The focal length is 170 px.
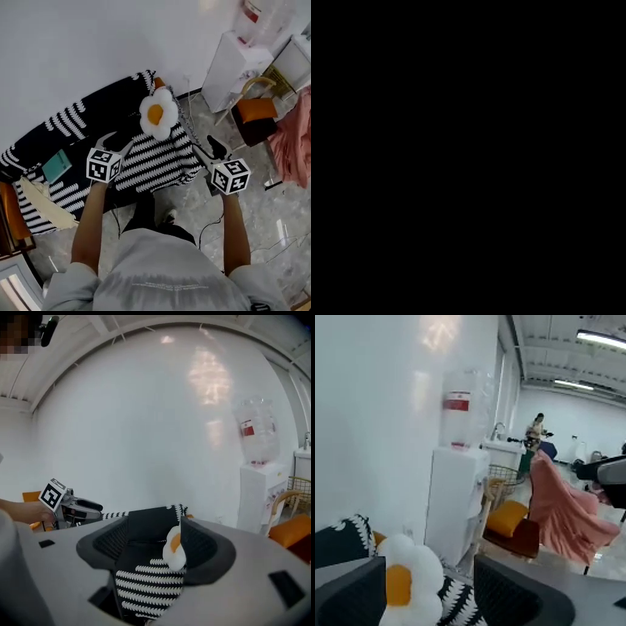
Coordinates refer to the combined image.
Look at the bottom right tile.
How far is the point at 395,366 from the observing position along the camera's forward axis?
0.56m

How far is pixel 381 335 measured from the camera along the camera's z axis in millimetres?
454

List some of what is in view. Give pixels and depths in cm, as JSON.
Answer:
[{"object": "egg pillow", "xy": [407, 586], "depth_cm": 43.0}]

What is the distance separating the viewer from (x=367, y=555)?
500 mm

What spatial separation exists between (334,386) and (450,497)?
31.65 inches

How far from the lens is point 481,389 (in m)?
0.89

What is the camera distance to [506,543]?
912 mm

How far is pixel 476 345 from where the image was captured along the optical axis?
1271 mm

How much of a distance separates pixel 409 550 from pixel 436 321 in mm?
1047

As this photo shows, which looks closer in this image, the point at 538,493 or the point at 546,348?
the point at 538,493

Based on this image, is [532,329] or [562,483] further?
[532,329]

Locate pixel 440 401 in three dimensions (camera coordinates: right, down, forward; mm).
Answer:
(-158, -392, 929)

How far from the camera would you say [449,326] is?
837mm

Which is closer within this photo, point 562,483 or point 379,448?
point 379,448

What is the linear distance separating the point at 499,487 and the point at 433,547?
2.042 ft

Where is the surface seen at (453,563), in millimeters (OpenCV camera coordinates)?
(-91, 643, 1114)

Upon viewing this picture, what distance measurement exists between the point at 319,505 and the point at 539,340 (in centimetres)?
411.9

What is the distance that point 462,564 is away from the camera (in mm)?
1194
